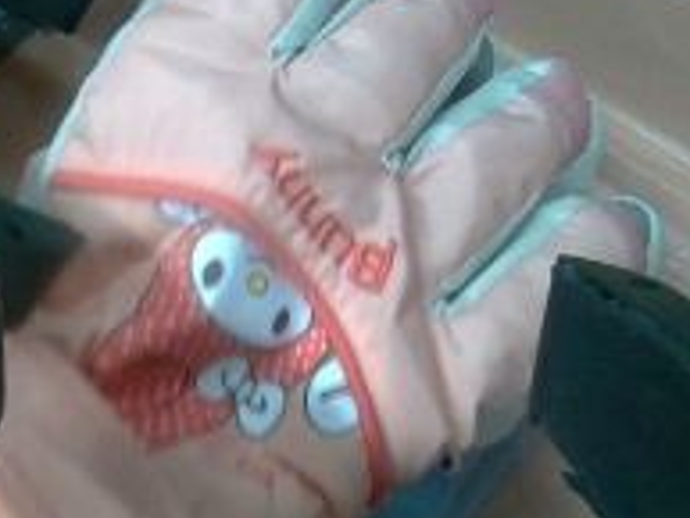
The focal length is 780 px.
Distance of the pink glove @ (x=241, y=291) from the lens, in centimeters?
13.1
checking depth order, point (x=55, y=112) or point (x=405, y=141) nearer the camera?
point (x=405, y=141)
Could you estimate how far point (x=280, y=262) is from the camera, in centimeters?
13.3
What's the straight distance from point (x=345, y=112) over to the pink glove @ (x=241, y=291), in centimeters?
3.7
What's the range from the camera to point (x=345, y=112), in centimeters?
14.0
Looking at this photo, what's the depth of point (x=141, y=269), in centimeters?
13.1
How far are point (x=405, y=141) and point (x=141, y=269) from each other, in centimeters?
5.4
